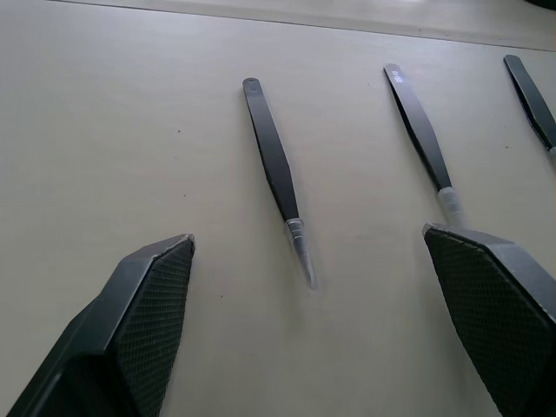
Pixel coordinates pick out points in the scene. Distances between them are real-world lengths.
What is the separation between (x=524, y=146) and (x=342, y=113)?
76 millimetres

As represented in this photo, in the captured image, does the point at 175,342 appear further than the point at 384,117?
No

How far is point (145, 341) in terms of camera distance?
0.065 m

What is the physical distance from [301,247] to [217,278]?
2.7 cm

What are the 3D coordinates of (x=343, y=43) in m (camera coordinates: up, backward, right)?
(0.086, -0.179, 0.035)

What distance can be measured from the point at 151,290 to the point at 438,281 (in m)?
0.081

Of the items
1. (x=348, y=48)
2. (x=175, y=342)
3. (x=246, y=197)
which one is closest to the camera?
(x=175, y=342)

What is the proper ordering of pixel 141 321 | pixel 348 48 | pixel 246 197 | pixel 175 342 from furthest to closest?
pixel 348 48 → pixel 246 197 → pixel 175 342 → pixel 141 321

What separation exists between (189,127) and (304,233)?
0.064 metres

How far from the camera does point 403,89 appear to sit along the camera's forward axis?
154 millimetres

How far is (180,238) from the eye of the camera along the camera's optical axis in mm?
96

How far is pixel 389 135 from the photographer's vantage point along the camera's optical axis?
140 mm

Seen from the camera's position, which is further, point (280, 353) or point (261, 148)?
point (261, 148)

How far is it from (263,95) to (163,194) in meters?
0.061

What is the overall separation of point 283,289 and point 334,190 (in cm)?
4.1

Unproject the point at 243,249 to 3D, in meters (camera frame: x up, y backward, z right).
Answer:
(-0.013, -0.106, -0.011)

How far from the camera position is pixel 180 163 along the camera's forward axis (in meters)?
0.123

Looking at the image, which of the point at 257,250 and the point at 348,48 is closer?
the point at 257,250

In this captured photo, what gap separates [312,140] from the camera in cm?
13.4

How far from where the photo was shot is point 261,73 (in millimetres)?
157

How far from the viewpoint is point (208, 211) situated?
0.112 m

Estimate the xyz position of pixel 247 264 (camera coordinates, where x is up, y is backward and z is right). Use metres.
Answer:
(-0.017, -0.103, -0.009)

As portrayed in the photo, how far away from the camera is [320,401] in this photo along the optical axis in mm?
84
